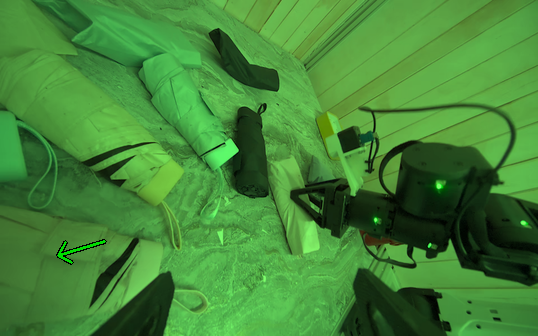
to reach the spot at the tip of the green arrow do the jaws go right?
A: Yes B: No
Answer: B
